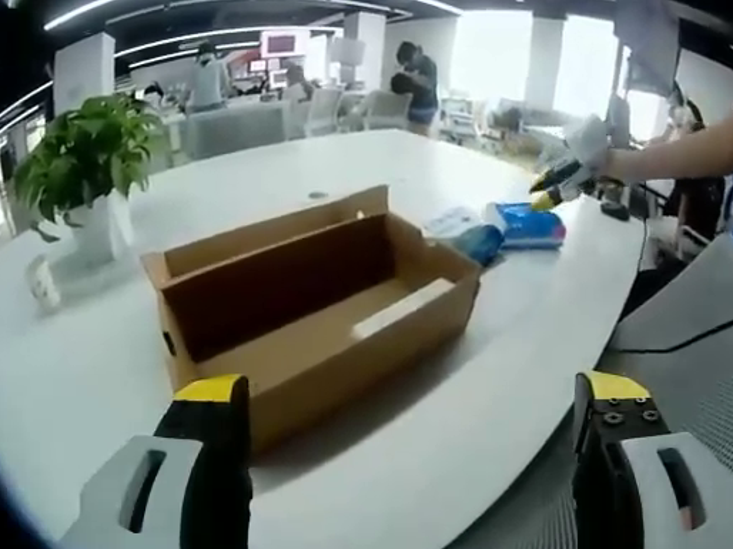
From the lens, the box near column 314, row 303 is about 37.2 cm away.
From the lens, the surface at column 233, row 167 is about 84.1 cm away.
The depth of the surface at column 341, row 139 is 111.9 cm.
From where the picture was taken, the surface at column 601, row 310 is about 34.7 cm away.
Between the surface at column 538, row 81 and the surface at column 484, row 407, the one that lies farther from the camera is the surface at column 538, row 81.
